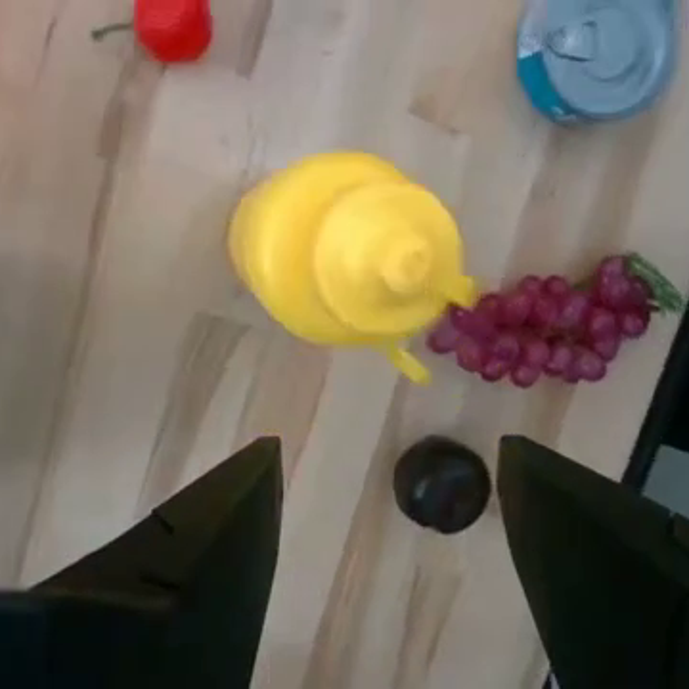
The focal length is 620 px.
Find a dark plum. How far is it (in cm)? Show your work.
Location: (444, 483)
Opposite edges: (396, 462), (485, 507)
Span in the image = √((485 − 396)² + (507 − 462)²) = 100 px
Physical span ≈ 5.7 cm
Distance from the camera = focal length × physical span / span in the image = 620 × 5.7 / 100 = 35.3 cm
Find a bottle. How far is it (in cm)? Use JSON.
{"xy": [343, 249], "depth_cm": 17.7}
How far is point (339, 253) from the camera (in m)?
0.178
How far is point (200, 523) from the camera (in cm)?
7.2
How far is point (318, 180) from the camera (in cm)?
20.7
